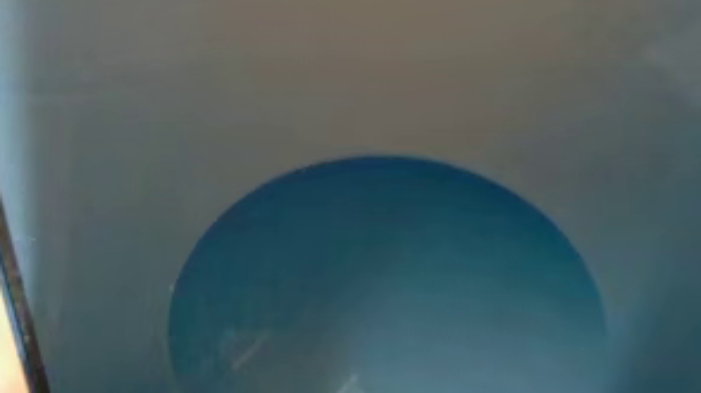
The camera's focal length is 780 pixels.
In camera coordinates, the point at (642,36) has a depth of 0.064 m.
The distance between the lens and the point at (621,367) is 0.076 m.
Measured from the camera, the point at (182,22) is 0.067 m away.
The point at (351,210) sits 0.072 m from the camera.
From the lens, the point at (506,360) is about 0.077 m away.
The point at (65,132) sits 0.071 m from the camera.
